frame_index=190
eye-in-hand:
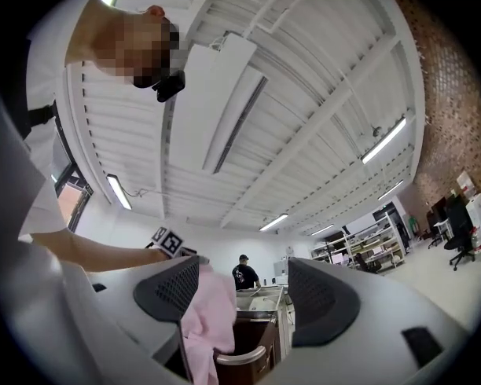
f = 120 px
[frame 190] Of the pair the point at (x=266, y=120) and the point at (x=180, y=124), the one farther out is the point at (x=266, y=120).
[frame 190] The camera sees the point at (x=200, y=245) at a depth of 3.50 meters.
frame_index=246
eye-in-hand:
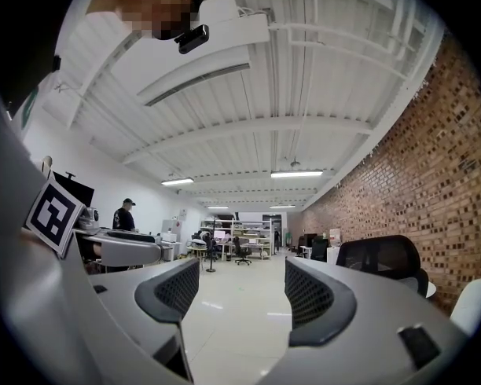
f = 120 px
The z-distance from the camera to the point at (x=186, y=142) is 2.09 meters.
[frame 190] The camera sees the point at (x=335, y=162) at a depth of 2.10 meters.
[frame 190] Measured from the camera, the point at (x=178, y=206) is 3.09 meters away.
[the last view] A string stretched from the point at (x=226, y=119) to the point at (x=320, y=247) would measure 3.79 meters.
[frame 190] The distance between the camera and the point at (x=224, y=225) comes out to 3.83 meters.
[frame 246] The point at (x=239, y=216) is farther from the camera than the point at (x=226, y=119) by 3.87 meters.
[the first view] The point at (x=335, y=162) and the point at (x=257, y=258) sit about 3.89 meters from each other.
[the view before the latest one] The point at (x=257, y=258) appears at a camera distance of 3.99 meters.
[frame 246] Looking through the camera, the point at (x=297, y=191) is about 4.45 meters away.
